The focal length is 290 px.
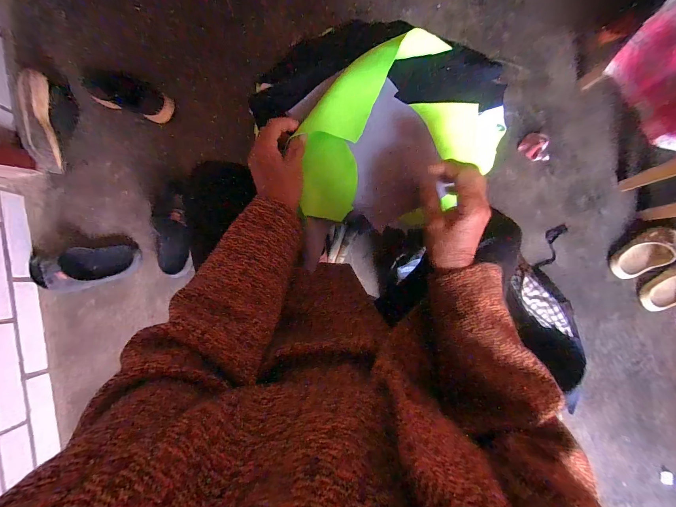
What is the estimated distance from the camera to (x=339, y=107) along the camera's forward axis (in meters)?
0.366

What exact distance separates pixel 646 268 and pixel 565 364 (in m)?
0.432

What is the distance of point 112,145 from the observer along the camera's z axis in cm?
84.6

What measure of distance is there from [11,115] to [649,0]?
1697 millimetres

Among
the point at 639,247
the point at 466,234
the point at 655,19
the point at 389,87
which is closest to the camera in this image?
the point at 466,234

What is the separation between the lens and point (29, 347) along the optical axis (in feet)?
2.405

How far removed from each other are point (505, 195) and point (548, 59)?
1.558 feet

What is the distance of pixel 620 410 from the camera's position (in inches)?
31.69

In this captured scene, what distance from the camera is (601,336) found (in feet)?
2.751

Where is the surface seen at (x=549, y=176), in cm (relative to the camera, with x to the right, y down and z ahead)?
(63.6, -23.2, 87.2)

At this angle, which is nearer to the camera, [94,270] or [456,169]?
[456,169]

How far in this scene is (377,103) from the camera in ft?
1.250

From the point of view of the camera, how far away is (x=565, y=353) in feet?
2.164

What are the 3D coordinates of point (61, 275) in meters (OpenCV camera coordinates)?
(-0.717, 0.057, 0.755)

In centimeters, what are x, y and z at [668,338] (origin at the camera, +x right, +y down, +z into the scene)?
(94.1, 24.3, 82.7)

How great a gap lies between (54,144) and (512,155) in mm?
1309

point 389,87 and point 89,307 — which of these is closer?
point 389,87

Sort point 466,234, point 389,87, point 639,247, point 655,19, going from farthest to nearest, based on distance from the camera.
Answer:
point 639,247 → point 655,19 → point 389,87 → point 466,234

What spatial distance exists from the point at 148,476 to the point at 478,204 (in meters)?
0.328

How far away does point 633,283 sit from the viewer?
834mm

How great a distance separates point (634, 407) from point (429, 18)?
1335 millimetres

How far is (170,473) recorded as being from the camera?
0.507 ft

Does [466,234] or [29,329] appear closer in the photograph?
[466,234]
